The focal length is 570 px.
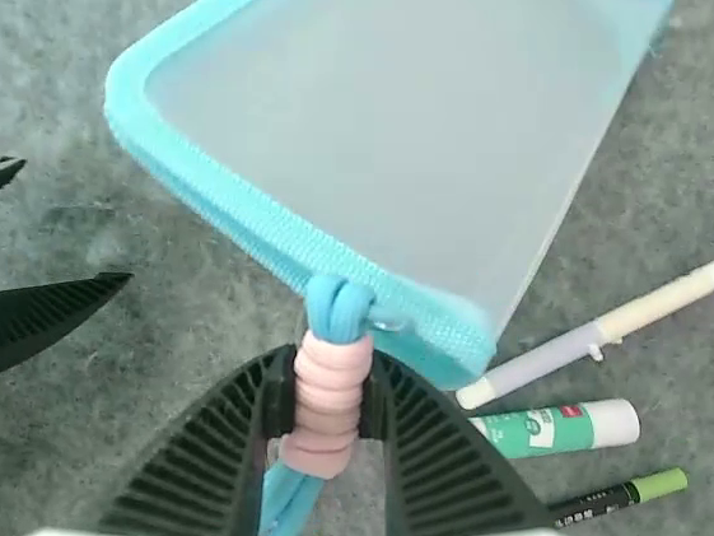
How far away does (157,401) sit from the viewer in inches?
9.98

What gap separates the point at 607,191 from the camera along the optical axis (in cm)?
27.1

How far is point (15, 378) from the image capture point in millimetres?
250

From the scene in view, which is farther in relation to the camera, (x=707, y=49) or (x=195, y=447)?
(x=707, y=49)

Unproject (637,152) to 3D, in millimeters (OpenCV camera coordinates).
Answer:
(133, -55, 273)

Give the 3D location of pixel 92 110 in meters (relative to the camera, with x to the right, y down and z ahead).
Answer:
(-0.116, -0.069, 0.255)

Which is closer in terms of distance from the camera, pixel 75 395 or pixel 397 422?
pixel 397 422

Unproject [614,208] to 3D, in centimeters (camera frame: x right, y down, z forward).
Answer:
(12.1, -2.8, 27.1)

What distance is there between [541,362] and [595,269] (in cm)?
5.2

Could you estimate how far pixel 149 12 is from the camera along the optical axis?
0.26 m

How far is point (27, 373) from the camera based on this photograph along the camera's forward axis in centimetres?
25.1

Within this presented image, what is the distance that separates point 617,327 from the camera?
0.26 m

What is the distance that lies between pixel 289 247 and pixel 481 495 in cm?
8.5

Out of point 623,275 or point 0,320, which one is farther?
point 623,275

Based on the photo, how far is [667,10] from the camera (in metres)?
0.28

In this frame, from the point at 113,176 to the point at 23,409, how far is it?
0.355ft

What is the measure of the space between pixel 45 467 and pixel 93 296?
0.09 metres

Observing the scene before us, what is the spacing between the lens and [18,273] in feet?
0.83

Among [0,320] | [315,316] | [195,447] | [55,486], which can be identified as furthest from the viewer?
[55,486]

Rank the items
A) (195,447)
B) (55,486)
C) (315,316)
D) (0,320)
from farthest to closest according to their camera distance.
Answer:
(55,486), (0,320), (315,316), (195,447)

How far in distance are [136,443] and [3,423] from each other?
0.06 meters

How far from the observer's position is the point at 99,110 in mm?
255

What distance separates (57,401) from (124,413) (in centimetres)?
2.8
